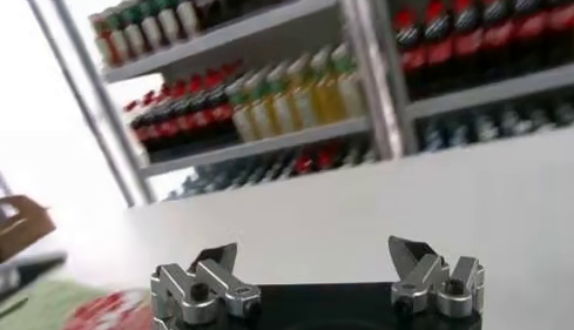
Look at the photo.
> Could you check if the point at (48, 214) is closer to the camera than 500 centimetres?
Yep
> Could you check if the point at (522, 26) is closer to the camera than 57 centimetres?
Nope
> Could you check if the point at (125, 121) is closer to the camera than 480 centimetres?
Yep
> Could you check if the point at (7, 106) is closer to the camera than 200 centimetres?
Nope
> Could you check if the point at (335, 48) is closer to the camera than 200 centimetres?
Yep
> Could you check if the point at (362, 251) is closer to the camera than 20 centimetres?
Nope
